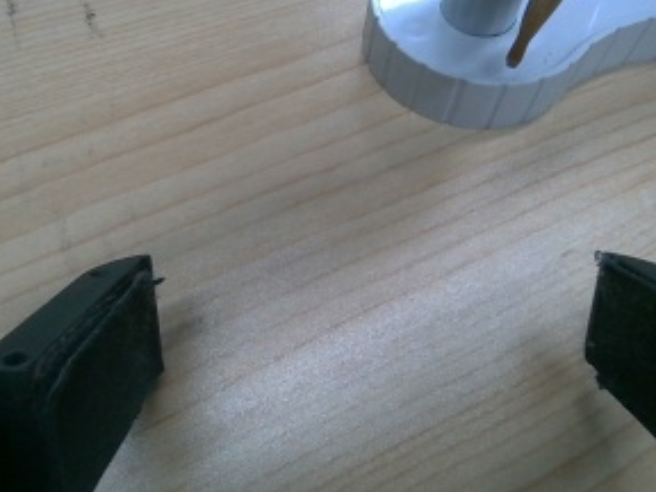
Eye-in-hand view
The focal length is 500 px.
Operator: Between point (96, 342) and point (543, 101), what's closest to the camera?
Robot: Point (96, 342).
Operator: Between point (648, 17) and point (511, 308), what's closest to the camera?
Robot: Point (511, 308).
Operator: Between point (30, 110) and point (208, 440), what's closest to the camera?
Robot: Point (208, 440).
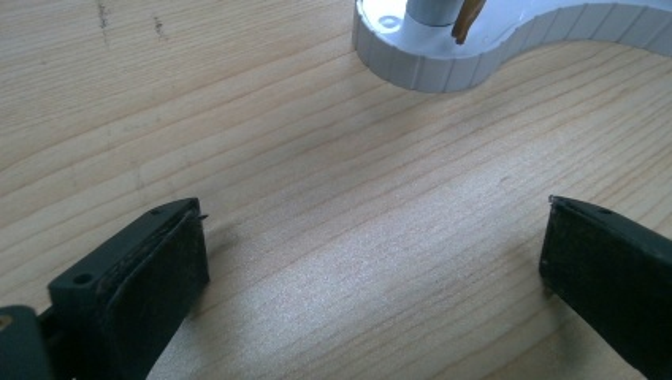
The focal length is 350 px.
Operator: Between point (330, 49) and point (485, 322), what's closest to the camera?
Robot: Point (485, 322).
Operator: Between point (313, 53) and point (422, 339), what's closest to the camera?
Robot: Point (422, 339).
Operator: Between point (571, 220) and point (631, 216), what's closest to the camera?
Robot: Point (571, 220).
